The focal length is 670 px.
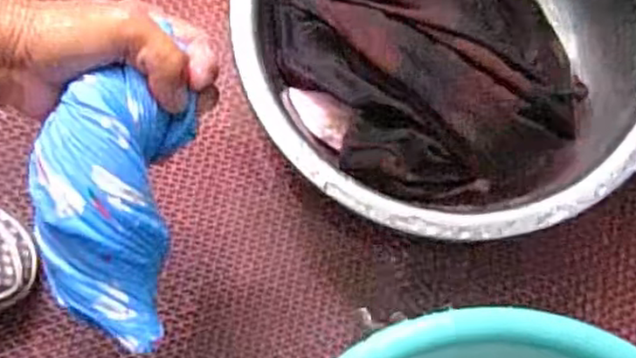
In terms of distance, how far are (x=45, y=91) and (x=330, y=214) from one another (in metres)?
0.260

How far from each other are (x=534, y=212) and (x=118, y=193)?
0.275 m

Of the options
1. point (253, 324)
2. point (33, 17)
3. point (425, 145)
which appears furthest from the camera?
point (253, 324)

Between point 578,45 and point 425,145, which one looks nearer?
point 425,145

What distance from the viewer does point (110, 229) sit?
0.338m

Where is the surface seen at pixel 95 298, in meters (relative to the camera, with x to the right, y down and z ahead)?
(-0.112, 0.060, 0.348)

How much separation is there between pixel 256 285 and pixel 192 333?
0.061 metres

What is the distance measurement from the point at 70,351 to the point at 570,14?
1.614 ft

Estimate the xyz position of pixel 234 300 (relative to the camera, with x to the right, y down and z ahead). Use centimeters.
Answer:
(-6.6, 9.6, 54.3)

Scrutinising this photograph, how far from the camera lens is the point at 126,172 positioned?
0.342 meters

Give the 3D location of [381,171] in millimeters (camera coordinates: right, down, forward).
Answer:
(44, -5, 460)

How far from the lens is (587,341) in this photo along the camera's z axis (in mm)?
400

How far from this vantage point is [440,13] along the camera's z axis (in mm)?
465

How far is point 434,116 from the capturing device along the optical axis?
0.453 meters

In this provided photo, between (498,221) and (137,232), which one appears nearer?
(137,232)

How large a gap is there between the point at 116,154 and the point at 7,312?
0.266 metres

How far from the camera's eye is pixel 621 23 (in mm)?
550

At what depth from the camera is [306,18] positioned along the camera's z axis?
0.504 meters

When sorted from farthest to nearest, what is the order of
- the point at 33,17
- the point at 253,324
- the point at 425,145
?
the point at 253,324 → the point at 425,145 → the point at 33,17

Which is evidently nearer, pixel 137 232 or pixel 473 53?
pixel 137 232

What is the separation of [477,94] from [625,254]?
0.703ft

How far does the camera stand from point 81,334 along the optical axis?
53.4 centimetres

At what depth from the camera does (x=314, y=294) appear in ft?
1.780
